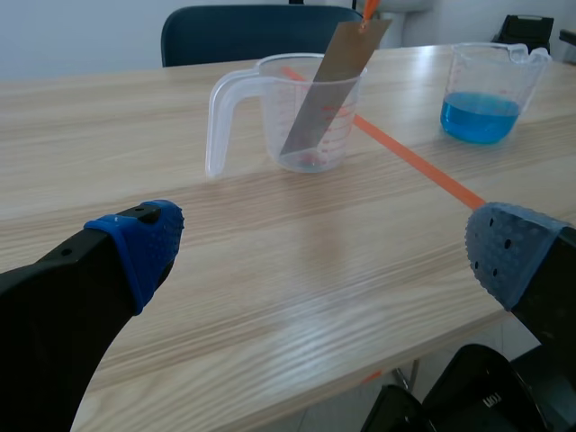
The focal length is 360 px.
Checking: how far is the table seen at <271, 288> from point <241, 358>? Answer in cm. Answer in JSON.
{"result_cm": 5.0}

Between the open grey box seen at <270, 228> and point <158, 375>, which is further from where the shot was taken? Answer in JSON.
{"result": null}

